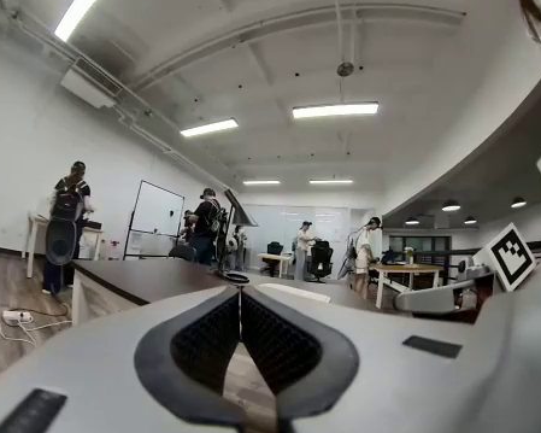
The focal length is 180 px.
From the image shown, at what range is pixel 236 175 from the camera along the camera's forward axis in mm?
6560

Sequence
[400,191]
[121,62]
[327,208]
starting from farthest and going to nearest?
[327,208], [400,191], [121,62]

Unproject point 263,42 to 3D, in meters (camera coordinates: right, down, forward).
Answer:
(-0.010, -2.620, 2.065)

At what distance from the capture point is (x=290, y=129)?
4446mm

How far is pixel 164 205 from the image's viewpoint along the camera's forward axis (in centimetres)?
336.8

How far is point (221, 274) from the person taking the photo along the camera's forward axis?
99.7 cm

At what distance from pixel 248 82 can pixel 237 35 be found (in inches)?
44.02

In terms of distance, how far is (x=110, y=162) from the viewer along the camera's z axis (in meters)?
2.780

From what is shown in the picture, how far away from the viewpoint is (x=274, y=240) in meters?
6.818

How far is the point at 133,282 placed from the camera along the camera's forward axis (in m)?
0.562

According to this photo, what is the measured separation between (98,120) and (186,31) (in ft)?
8.222

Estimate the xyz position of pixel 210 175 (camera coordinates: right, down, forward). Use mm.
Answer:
(-1909, -1300, 5477)

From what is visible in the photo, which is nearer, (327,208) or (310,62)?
(310,62)

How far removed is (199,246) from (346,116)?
407.8 cm

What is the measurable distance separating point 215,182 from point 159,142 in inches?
119.27

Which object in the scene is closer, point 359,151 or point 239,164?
point 359,151

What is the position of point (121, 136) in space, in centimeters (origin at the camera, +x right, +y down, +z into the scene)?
(-321.8, -169.2, 291.4)

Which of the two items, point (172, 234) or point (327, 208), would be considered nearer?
point (172, 234)

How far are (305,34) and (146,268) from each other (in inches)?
130.46

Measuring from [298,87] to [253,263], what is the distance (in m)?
5.774

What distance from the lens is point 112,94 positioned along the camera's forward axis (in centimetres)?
200.9

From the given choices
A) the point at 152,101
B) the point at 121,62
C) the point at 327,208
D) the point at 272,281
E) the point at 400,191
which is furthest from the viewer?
the point at 327,208

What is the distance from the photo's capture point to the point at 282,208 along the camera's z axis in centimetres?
690.1
